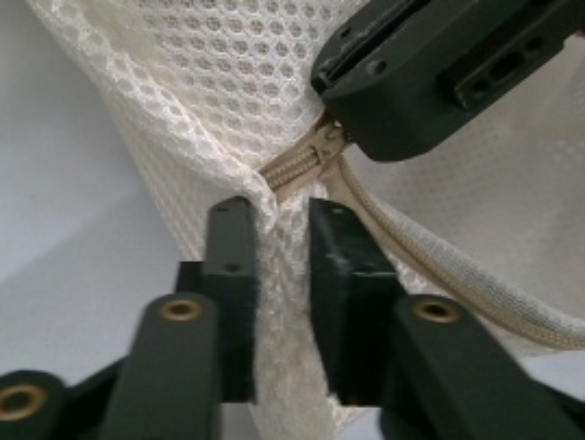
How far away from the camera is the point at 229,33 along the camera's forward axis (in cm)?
9.1

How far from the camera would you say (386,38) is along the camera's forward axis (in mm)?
89

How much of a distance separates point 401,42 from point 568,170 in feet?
0.25

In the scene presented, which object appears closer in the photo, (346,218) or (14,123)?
(346,218)

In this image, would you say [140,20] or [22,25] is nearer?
[140,20]

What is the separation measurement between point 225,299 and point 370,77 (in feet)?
0.15

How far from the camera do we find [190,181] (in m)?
0.10

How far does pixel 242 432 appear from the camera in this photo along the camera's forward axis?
0.13 m

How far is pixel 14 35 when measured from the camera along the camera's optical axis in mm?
159

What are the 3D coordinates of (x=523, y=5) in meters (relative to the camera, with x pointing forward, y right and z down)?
(0.090, 0.040, -0.038)

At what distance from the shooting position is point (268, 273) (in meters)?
0.09

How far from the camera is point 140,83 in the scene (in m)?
0.09

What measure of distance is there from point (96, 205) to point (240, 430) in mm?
80

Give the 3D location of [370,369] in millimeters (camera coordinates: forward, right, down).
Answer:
(72, 11, 22)

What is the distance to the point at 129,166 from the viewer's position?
0.500ft

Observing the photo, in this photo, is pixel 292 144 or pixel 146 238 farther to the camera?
pixel 146 238

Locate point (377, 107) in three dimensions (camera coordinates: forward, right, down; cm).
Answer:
(8.8, 1.5, -2.0)

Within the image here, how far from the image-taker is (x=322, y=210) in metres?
0.09

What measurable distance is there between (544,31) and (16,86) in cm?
15.2

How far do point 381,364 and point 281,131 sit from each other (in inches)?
1.90
